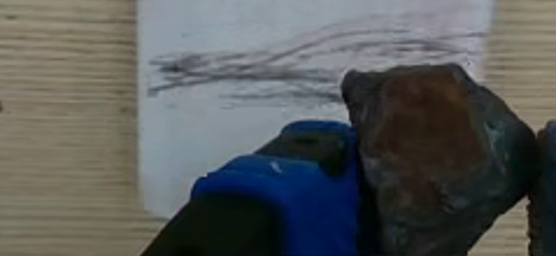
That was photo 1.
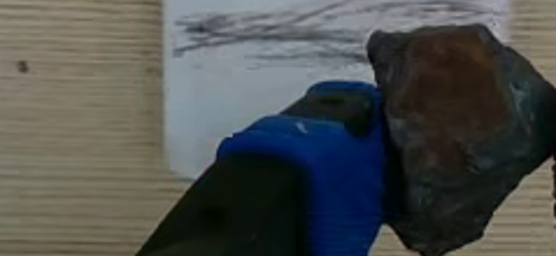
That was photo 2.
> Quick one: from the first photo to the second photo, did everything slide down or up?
Up.
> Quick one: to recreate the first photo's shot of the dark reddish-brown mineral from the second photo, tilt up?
Yes.
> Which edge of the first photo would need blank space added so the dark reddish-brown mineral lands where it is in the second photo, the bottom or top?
Bottom.
